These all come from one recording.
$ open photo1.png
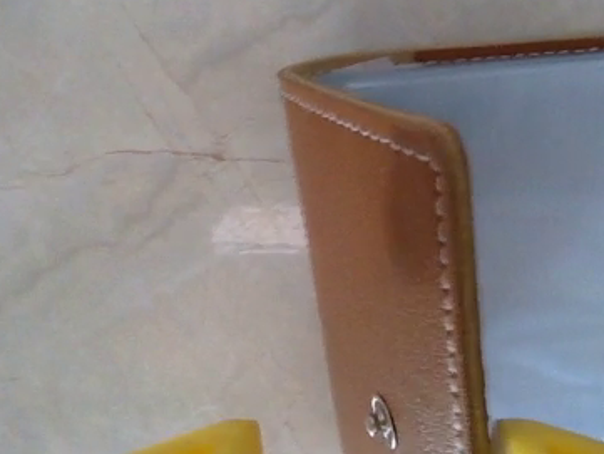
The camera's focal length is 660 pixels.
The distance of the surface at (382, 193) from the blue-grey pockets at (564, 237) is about six centimetres.
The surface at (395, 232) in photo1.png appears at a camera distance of ten centimetres.
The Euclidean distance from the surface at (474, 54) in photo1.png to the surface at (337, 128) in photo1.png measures four centimetres.
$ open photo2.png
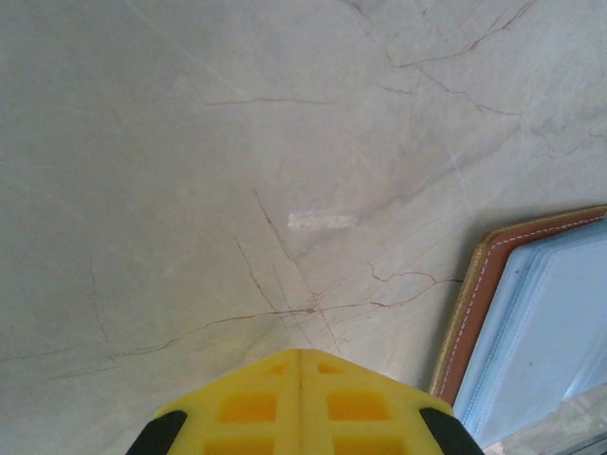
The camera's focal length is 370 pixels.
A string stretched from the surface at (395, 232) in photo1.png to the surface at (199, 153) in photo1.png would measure seven centimetres.
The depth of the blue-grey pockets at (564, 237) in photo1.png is fourteen centimetres.
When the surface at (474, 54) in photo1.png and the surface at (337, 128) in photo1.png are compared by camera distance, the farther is the surface at (474, 54) in photo1.png.
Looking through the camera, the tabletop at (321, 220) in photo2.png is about eight centimetres away.
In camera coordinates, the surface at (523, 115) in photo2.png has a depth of nine centimetres.
